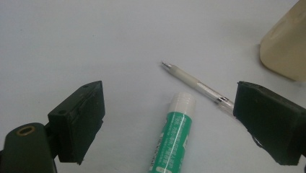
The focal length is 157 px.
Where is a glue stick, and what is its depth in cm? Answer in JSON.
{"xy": [174, 137], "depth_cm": 13.2}
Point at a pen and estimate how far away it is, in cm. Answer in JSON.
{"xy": [196, 85], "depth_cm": 19.3}
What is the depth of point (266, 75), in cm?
24.4
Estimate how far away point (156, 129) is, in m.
0.158
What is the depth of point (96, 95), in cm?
8.7
